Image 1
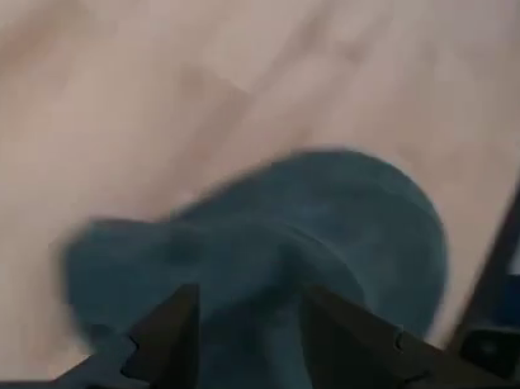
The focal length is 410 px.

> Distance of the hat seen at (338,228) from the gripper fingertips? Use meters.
It measures 0.134 metres.
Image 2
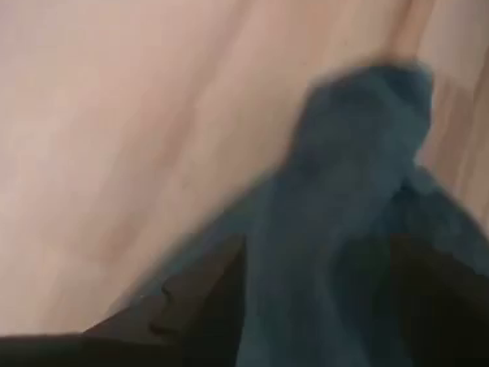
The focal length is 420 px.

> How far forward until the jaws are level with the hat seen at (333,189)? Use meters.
Roughly 0.040 metres.
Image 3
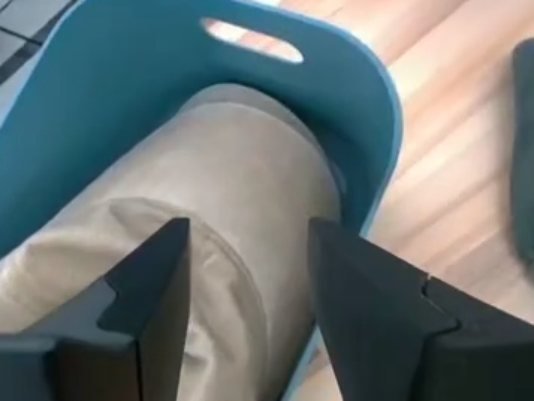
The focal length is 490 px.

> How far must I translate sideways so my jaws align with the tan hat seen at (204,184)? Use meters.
Should be 0.012 metres to the left.
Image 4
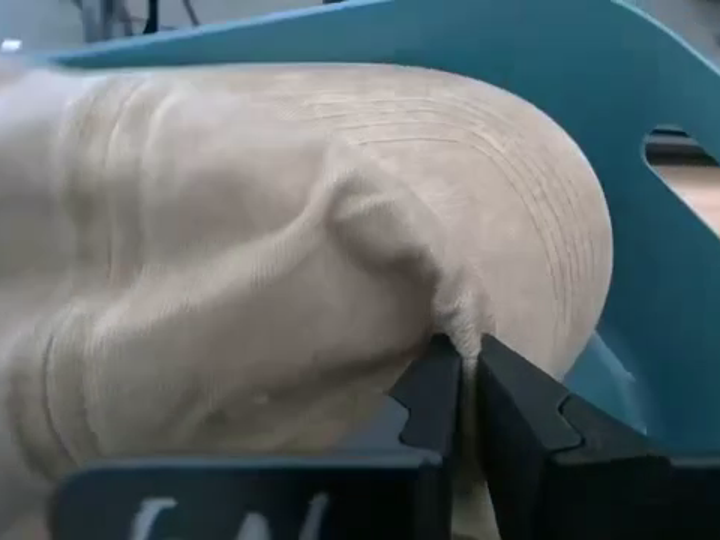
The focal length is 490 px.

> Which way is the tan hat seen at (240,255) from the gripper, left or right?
Left for the tan hat seen at (240,255).
